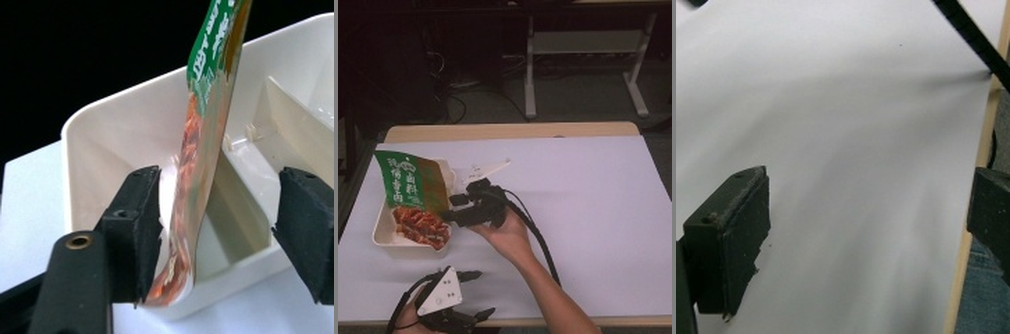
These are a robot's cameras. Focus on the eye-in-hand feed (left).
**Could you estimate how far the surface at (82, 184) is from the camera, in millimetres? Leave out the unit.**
198

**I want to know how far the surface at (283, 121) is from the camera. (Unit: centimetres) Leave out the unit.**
25.8

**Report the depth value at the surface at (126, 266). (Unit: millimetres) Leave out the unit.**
76

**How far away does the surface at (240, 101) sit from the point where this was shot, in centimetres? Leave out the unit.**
26.2

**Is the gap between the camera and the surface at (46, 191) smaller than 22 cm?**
No.

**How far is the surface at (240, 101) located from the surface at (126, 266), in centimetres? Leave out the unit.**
21.7

